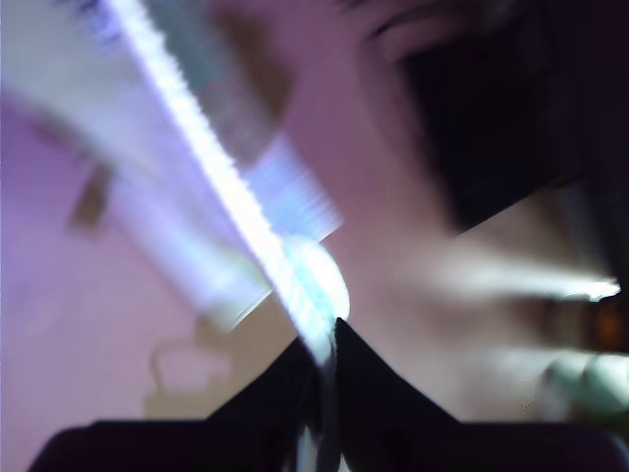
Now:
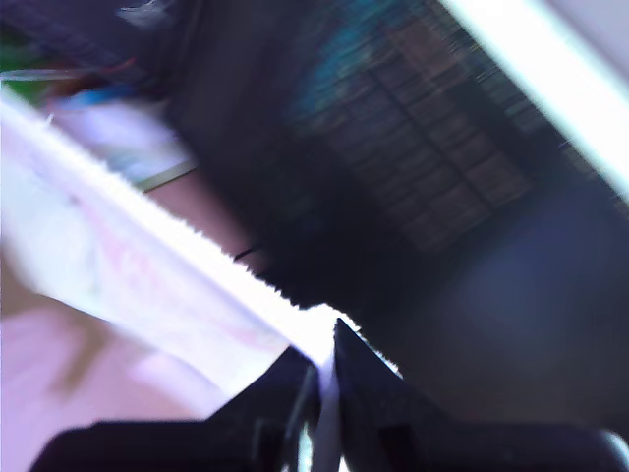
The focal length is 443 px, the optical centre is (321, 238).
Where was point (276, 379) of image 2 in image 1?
on the gripper
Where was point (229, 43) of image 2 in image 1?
out of view
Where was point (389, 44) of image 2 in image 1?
out of view
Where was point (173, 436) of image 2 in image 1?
on the gripper
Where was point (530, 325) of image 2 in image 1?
out of view
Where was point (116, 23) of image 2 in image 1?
out of view
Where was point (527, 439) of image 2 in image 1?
on the gripper
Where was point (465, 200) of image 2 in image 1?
out of view
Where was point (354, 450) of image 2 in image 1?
on the gripper
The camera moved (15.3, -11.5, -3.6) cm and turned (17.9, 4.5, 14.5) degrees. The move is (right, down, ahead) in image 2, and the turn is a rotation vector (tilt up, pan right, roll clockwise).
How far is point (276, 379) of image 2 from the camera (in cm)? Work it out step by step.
Same point in image 1: it moves with the camera, so can't triangulate
Depth ≈ 9.3 cm
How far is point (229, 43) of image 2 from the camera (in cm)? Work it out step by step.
Same point in image 1: out of view, so can't triangulate
Depth ≈ 35.7 cm
